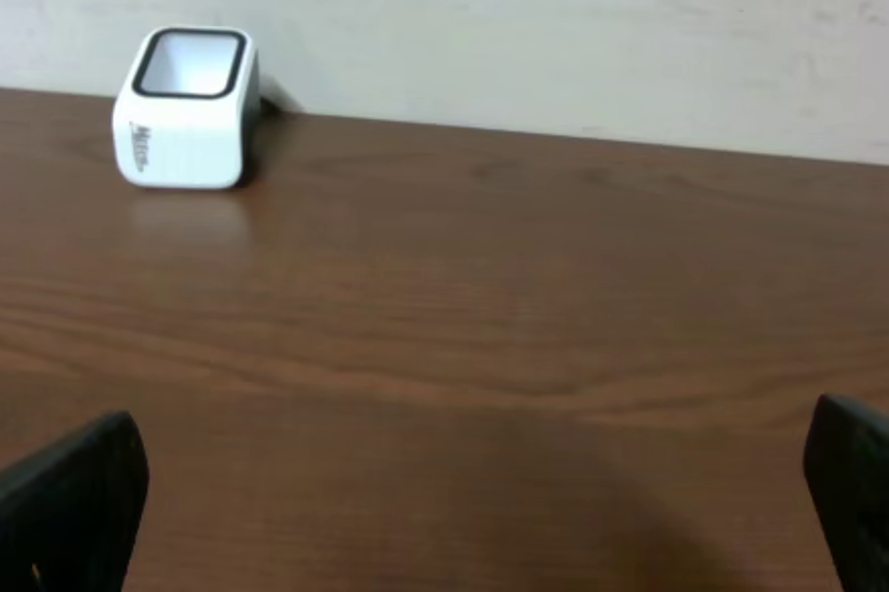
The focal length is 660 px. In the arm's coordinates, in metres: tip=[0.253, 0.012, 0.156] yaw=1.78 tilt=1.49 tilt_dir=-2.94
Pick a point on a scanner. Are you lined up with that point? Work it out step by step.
Scanner: at (186, 106)
Where the gripper would land if lowered vertically: below the image
Error right in the image ~ -0.187 m
Error up in the image ~ 0.364 m
Image right, in the arm's axes = (cos(yaw), sin(yaw)) = (cos(1.78), sin(1.78)) = (-0.208, 0.978)
Image up, in the arm's axes = (-sin(yaw), cos(yaw)) = (-0.978, -0.208)
Move = error right * image right + error up * image up = -0.187 * (-0.208, 0.978) + 0.364 * (-0.978, -0.208) = (-0.317, -0.259) m
Target = tip + move = (0.253, 0.012) + (-0.317, -0.259) = (-0.064, -0.247) m
Length of the move = sqrt((-0.317)**2 + (-0.259)**2) = 0.409 m
Lined up (within 0.02 m)? 0.409 >= 0.02, so no
